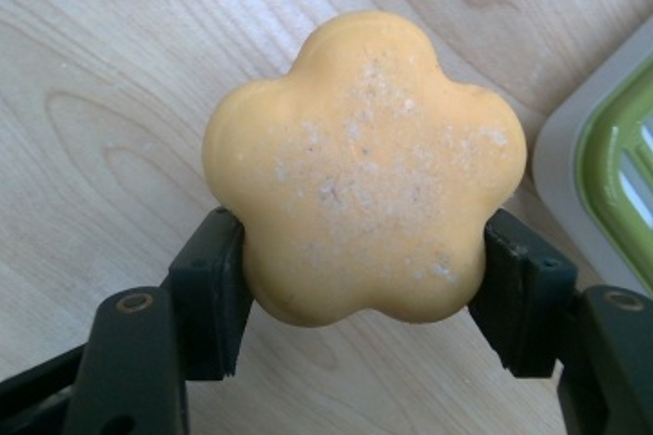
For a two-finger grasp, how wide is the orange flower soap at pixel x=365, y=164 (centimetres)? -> about 5.9 cm
